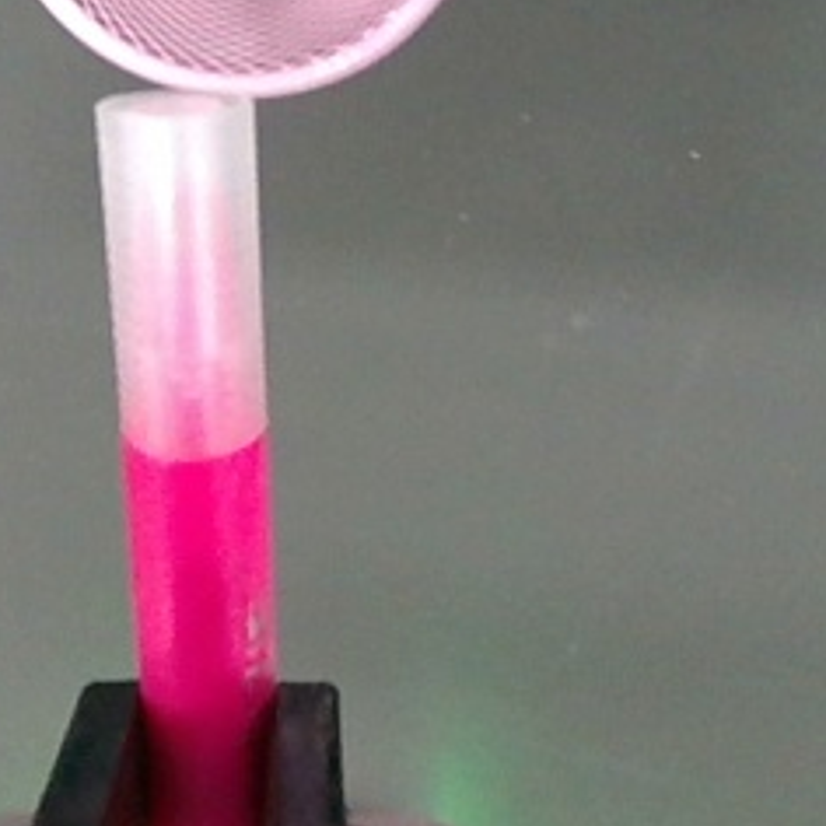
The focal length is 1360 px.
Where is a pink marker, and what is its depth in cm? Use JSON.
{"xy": [173, 152], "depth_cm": 12.9}
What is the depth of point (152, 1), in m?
0.288
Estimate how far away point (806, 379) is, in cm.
46.5
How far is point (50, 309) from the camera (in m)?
0.452
